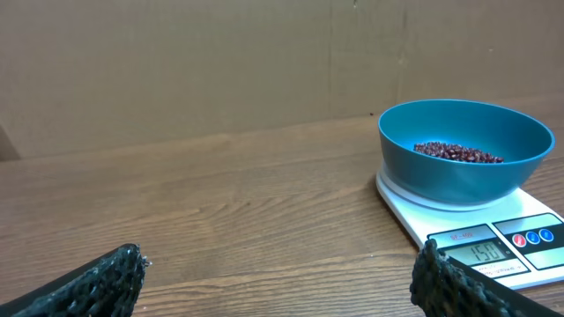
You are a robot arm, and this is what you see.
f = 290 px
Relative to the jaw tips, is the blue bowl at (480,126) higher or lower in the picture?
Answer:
higher
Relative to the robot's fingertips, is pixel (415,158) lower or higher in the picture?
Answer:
higher
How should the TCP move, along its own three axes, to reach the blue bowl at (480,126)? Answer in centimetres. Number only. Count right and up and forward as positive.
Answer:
(25.6, -5.2, 28.0)
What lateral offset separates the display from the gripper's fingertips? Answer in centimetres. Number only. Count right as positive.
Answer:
19.1
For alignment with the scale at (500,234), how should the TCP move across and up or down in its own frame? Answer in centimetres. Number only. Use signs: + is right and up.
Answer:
(21.8, -12.1)
